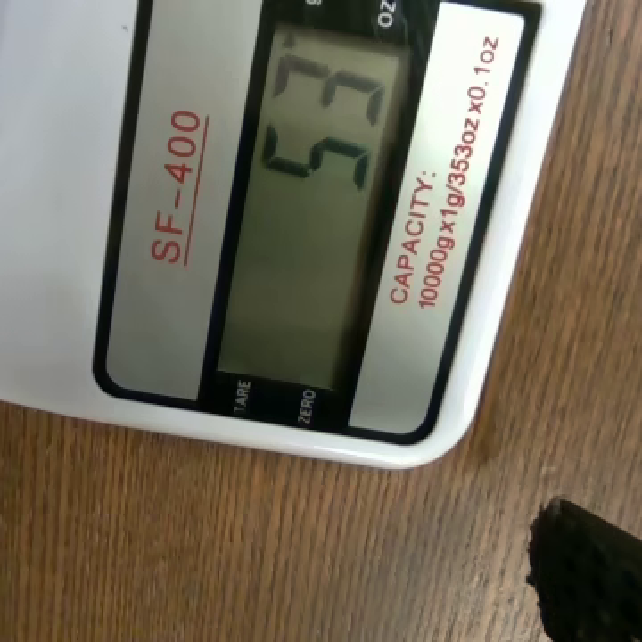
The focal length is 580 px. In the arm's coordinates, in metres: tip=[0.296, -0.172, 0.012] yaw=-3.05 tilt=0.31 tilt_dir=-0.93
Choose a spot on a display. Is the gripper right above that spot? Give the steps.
Display: at (336, 74)
Where the gripper would land: (285, 470)
Offset right in the image ≈ 0.009 m
Offset up in the image ≈ 0.072 m
Image right, in the arm's axes = (cos(yaw), sin(yaw)) = (cos(-3.05), sin(-3.05)) = (-0.996, -0.091)
Image up, in the arm's axes = (-sin(yaw), cos(yaw)) = (0.091, -0.996)
Move = offset right * image right + offset up * image up = 0.009 * (-0.996, -0.091) + 0.072 * (0.091, -0.996) = (-0.002, -0.073) m
New position = tip + move = (0.296, -0.172) + (-0.002, -0.073) = (0.294, -0.245) m
Length of the move = sqrt((-0.002)^2 + (-0.073)^2) = 0.073 m
Lined up (within 0.02 m)? 0.073 >= 0.02, so no
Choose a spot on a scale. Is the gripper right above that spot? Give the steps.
Scale: at (147, 214)
Where the gripper would land: (285, 470)
Offset right in the image ≈ -0.018 m
Offset up in the image ≈ 0.051 m
Image right, in the arm's axes = (cos(yaw), sin(yaw)) = (cos(-3.05), sin(-3.05)) = (-0.996, -0.091)
Image up, in the arm's axes = (-sin(yaw), cos(yaw)) = (0.091, -0.996)
Move = offset right * image right + offset up * image up = -0.018 * (-0.996, -0.091) + 0.051 * (0.091, -0.996) = (0.023, -0.049) m
New position = tip + move = (0.296, -0.172) + (0.023, -0.049) = (0.319, -0.221) m
Length of the move = sqrt(0.023^2 + (-0.049)^2) = 0.054 m
Lined up (within 0.02 m)? 0.054 >= 0.02, so no
